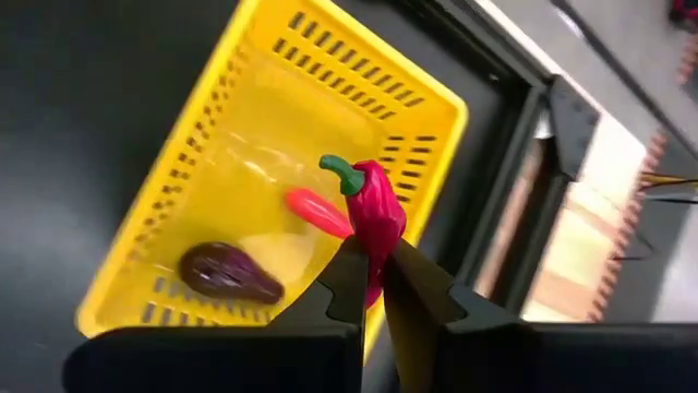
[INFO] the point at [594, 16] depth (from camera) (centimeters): 32.3
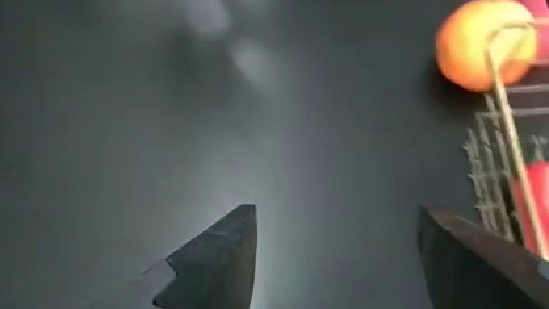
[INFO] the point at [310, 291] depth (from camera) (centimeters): 31.4
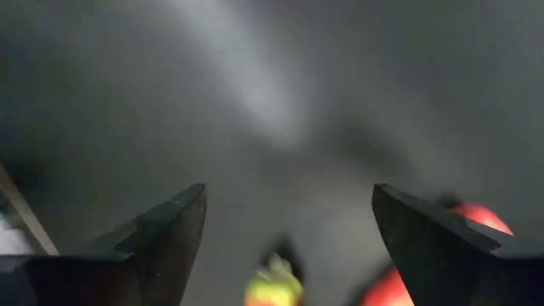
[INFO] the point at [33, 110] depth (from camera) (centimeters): 24.8
